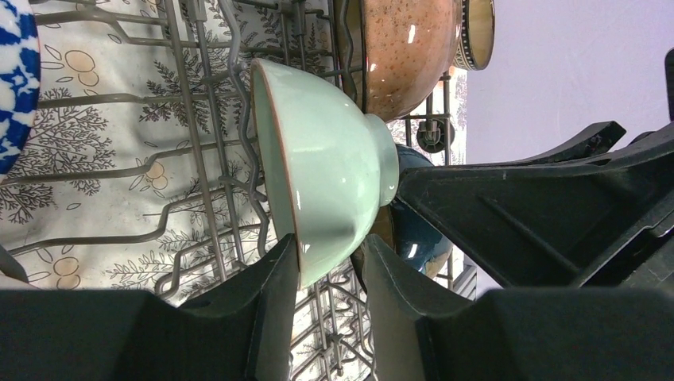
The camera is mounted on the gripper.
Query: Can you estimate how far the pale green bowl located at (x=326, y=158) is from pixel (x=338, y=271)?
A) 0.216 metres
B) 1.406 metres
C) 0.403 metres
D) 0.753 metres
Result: A) 0.216 metres
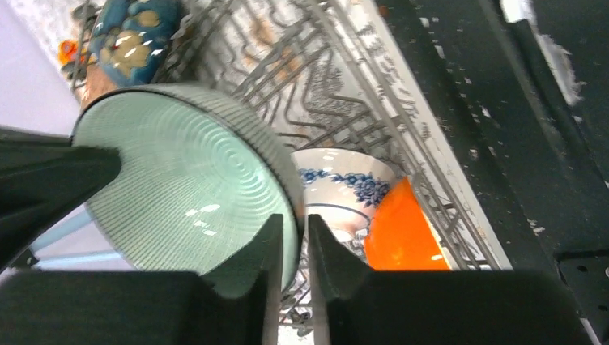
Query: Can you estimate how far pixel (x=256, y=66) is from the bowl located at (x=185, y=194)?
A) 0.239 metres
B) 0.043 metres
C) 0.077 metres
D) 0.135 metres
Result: A) 0.239 metres
